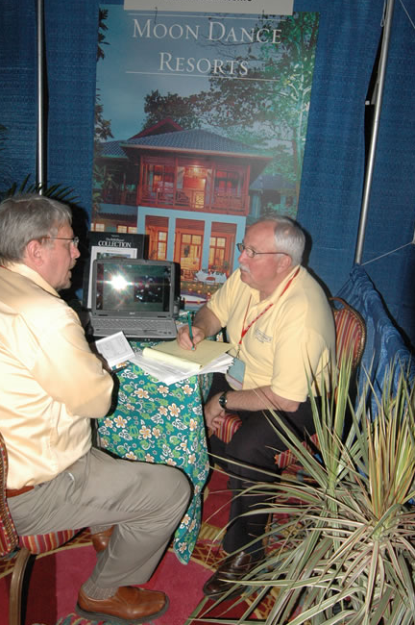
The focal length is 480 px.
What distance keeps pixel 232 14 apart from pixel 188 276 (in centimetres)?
161

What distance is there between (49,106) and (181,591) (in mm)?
2886

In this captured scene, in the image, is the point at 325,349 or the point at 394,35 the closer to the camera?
the point at 325,349

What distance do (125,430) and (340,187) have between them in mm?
2031

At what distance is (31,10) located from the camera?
117 inches

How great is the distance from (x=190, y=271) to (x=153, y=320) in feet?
3.37

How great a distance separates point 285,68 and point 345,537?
266cm

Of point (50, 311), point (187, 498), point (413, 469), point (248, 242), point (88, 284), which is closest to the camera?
point (413, 469)

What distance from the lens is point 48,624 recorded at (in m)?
1.67

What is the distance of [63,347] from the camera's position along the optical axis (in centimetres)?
132

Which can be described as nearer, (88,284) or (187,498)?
(187,498)

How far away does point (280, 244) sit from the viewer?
1.99 m

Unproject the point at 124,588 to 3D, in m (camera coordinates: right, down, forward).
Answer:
(-0.30, 0.99, 1.73)

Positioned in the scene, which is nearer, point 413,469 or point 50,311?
point 413,469

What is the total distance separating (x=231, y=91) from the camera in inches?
116

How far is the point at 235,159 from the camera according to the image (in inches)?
119

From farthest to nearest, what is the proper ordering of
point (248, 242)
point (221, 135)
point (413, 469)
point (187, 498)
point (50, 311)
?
point (221, 135), point (248, 242), point (187, 498), point (50, 311), point (413, 469)

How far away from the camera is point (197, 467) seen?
6.00 feet

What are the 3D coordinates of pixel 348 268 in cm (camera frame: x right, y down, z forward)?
(91, -28, 312)

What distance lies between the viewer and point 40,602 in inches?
69.1

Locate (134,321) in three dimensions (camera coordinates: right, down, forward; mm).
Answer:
(-346, 42, 2245)

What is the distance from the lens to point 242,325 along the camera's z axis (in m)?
2.21

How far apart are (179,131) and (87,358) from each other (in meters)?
2.12
